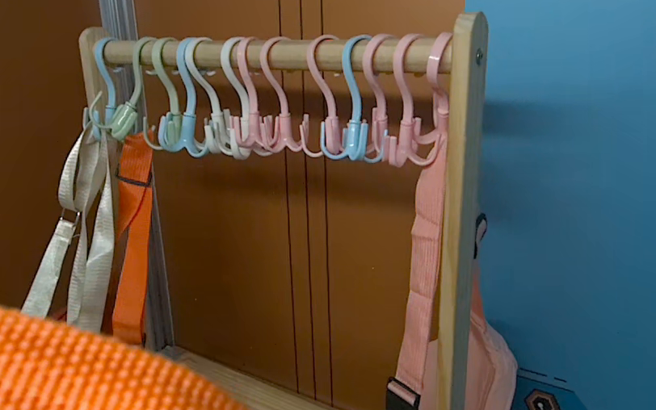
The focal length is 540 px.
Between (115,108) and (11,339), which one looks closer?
(11,339)

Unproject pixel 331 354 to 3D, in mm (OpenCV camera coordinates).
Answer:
(4, 238, 918)

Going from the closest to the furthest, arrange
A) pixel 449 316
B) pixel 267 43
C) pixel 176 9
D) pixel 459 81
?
1. pixel 459 81
2. pixel 449 316
3. pixel 267 43
4. pixel 176 9

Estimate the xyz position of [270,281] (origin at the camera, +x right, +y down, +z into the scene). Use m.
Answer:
(-0.103, 0.125, 0.946)

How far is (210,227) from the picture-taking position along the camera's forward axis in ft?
3.25

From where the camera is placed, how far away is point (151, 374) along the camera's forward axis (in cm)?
6.4

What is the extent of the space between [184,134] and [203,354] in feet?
1.93

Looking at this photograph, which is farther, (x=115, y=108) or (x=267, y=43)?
(x=115, y=108)

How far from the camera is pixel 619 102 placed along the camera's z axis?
1.999 ft

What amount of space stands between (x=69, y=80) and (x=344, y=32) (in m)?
0.48

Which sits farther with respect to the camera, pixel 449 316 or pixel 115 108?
pixel 115 108

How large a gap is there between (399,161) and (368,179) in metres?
0.27

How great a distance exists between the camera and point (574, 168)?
650 millimetres

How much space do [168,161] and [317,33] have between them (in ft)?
1.28

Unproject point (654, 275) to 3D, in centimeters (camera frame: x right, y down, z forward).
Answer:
(37.6, 7.7, 63.5)

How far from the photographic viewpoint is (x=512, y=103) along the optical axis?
66.7 centimetres

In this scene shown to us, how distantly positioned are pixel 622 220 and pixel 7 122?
2.842 feet

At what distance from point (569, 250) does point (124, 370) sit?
693 millimetres

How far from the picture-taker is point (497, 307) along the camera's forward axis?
2.439 ft

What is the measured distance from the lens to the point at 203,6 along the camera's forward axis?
2.865ft

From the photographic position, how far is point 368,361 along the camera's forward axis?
0.88 metres

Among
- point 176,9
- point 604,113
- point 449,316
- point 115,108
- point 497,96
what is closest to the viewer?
point 449,316

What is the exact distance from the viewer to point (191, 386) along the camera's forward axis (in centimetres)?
6.6
